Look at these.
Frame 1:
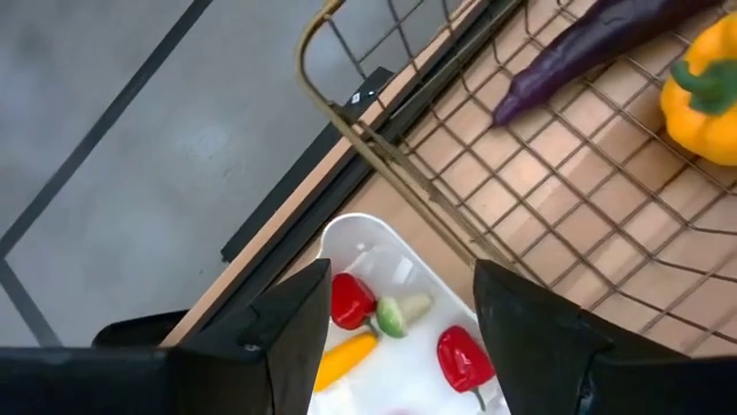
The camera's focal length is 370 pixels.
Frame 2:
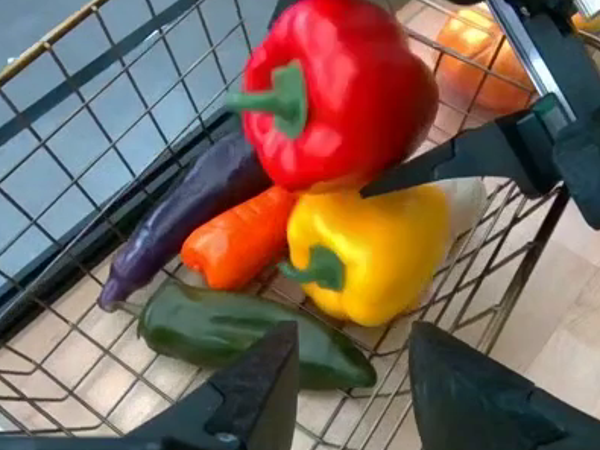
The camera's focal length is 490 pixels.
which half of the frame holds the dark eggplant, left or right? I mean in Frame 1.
right
